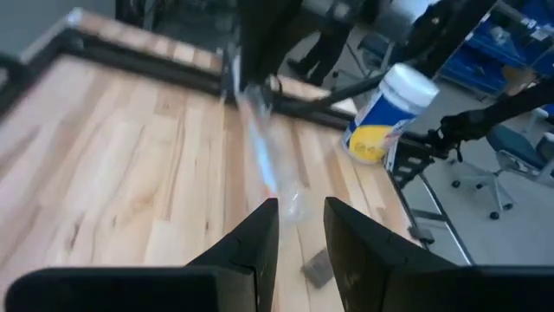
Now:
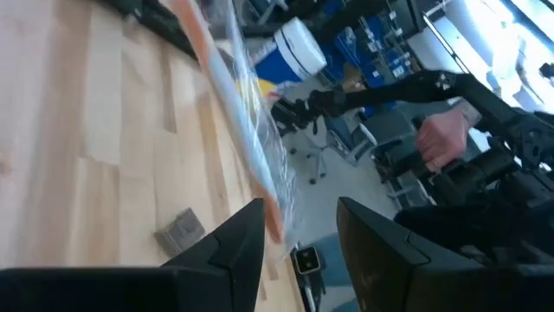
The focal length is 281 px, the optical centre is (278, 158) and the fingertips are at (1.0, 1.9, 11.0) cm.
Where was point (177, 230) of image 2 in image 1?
[318, 265]
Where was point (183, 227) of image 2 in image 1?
[322, 262]
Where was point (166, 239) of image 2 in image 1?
[310, 272]
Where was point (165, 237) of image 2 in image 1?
[310, 271]
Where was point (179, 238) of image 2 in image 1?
[321, 272]
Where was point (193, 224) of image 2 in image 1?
[330, 259]
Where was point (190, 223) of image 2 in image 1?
[326, 259]
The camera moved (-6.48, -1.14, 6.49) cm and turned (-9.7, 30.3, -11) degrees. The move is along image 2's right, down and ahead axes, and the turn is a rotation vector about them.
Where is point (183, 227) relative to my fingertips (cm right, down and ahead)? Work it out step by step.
Same point in image 1: (322, 262)
Lens distortion: small
With the camera's turn undone = (322, 262) rotated by (9.7, -30.3, 11) degrees = (153, 207)
Shift in x = 153 - 183 = -30 px
Pixels from centre = 153 - 278 = -125 px
Depth = (focal length × move right - pixels from centre × move ahead) / shift = (281 × (-6.48) - (-125) × 6.49) / (-30) = (-1820.88 - (-811.25)) / (-30) = -1009.63 / (-30) = 33.7 cm
Right of the camera = (x - centre x) × depth / focal length = (183 - 278) × 33.7 / 281 = -11.4 cm
Down from the camera = (y - centre y) × depth / focal length = (227 - 158) × 33.7 / 281 = 8.3 cm
Offset = (right, down, depth) - fingertips = (-11.4, 8.3, 33.7) - (1.0, 1.9, 11.0) = (-12.4, 6.4, 22.7) cm
Between the fingers? no
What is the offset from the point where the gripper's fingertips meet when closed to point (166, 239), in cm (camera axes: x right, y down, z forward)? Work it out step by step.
Same point in image 1: (310, 272)
Lens distortion: small
With the camera's turn undone = (310, 272) rotated by (9.7, -30.3, 11) degrees = (137, 217)
Shift in x = 137 - 166 = -29 px
Pixels from centre = 137 - 278 = -141 px
Depth = (focal length × move right - pixels from centre × move ahead) / shift = (281 × (-6.48) - (-141) × 6.49) / (-29) = (-1820.88 - (-915.09)) / (-29) = -905.79 / (-29) = 31.2 cm
Right of the camera = (x - centre x) × depth / focal length = (166 - 278) × 31.2 / 281 = -12.4 cm
Down from the camera = (y - centre y) × depth / focal length = (239 - 158) × 31.2 / 281 = 9.0 cm
Offset = (right, down, depth) - fingertips = (-12.4, 9.0, 31.2) - (1.0, 1.9, 11.0) = (-13.4, 7.1, 20.2) cm
Between the fingers? no
